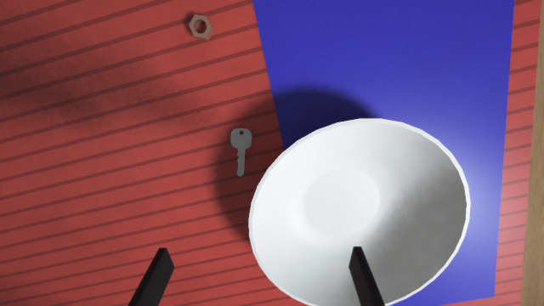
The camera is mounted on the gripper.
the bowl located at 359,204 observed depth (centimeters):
21
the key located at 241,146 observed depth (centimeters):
20
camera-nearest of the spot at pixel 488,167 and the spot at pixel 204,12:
spot at pixel 204,12
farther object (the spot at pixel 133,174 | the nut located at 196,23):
spot at pixel 133,174
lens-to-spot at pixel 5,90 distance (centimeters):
19
